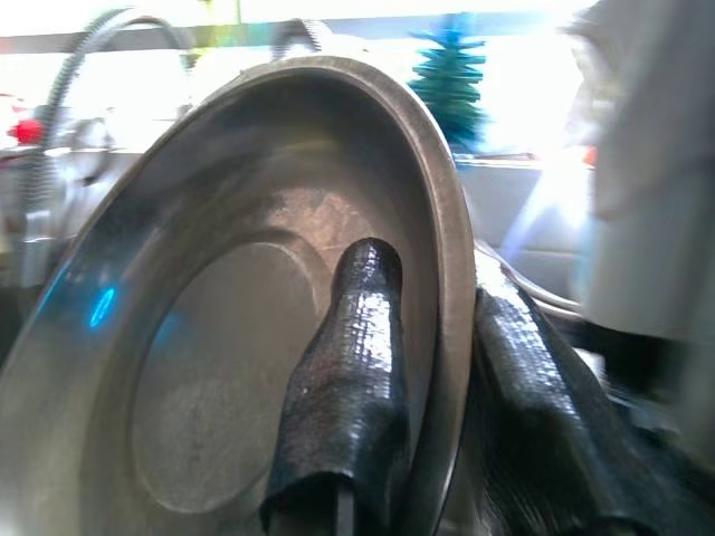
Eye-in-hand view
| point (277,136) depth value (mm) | 168 |
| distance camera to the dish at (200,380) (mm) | 163 |
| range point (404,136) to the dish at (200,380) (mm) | 116 |
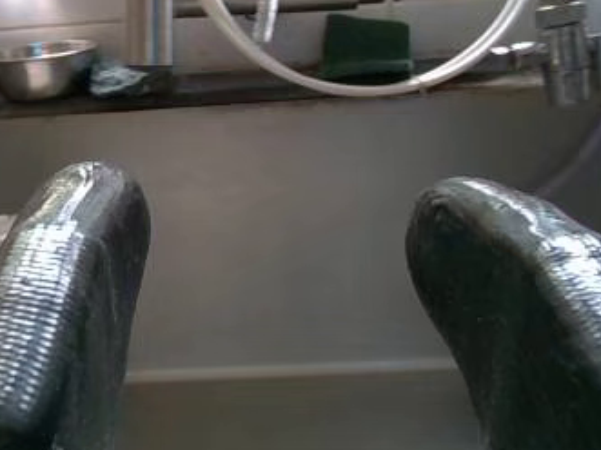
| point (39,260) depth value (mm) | 68 |
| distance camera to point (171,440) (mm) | 529 |
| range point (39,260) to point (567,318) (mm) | 49 |
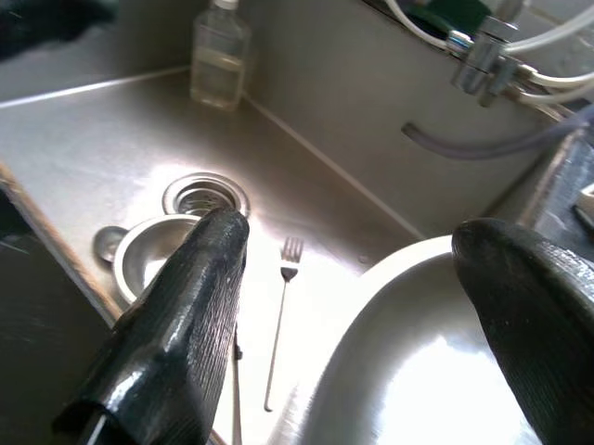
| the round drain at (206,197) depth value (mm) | 487 |
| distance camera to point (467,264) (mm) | 93 |
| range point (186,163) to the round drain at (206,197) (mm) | 59 |
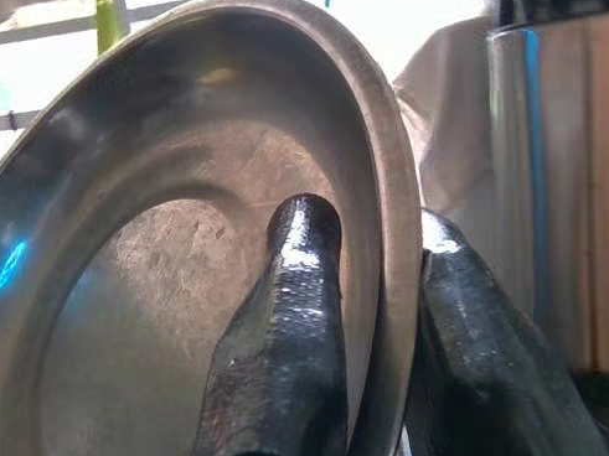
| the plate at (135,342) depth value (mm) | 150 |
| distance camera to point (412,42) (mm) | 435 |
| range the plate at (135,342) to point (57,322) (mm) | 52 |
